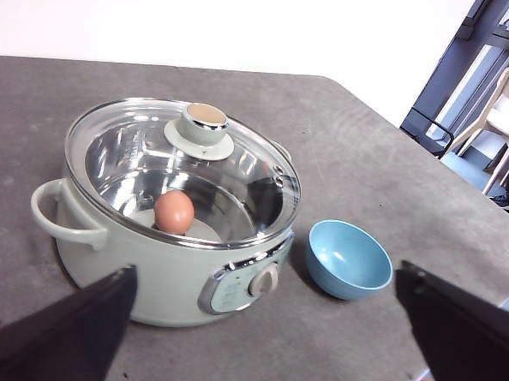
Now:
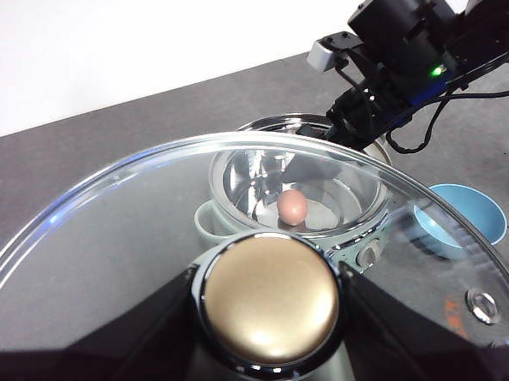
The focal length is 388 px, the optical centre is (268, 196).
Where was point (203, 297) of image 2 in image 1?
moved
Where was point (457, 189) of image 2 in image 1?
[344, 227]
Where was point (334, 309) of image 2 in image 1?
moved
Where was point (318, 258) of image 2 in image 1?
moved
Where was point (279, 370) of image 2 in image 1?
moved
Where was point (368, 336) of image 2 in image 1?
on the gripper
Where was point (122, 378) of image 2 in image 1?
on the gripper
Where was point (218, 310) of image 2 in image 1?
moved
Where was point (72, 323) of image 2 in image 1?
out of view
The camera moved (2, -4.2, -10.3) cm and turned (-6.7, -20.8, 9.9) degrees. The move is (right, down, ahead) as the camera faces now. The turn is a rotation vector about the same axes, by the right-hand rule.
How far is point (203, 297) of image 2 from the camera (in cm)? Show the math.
In image 1: it moved, so can't triangulate
Depth ≈ 10.2 cm
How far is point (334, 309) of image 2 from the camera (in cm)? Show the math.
In image 1: it moved, so can't triangulate
Depth ≈ 10.2 cm
